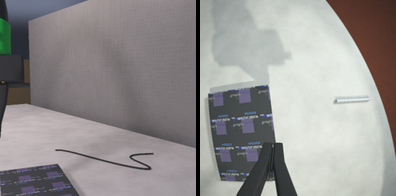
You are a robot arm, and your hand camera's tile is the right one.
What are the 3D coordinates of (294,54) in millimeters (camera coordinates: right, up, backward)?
(-6, 88, -265)

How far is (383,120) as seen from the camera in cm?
27.0

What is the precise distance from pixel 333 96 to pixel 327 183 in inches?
7.12

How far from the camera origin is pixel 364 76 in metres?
0.275

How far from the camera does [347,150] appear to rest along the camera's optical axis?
0.255m

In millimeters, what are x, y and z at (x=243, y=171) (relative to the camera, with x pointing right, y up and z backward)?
(-99, -139, -217)

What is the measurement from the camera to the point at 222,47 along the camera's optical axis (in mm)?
253

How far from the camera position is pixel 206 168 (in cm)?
22.2

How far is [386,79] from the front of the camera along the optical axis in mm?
1291

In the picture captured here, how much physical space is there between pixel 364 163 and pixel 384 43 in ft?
5.341

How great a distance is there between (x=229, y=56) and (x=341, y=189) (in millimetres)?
380

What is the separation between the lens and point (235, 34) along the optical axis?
0.259 m

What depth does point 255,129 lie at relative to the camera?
22.7 centimetres

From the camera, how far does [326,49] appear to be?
0.896 feet

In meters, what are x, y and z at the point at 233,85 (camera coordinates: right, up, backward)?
(-0.126, 0.025, -0.247)

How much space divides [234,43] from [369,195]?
0.480m

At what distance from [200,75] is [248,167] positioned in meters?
0.218
